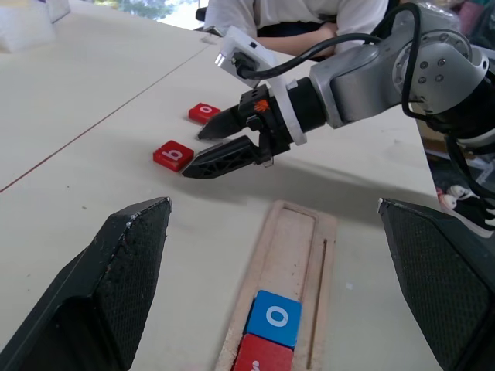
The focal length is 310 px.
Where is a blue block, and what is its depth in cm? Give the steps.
Pixel: (274, 321)
Edges: (252, 310), (297, 325)
Size in pixels = √((297 − 252)² + (325 − 310)²) = 47 px
True size ≈ 2.8 cm
Distance from the camera = focal length × true size / size in pixels = 310 × 2.8 / 47 = 18.5 cm
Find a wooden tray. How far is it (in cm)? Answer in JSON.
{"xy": [291, 264], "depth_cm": 22.2}
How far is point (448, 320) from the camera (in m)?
0.067
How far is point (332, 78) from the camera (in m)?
0.243
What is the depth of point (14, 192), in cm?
23.2
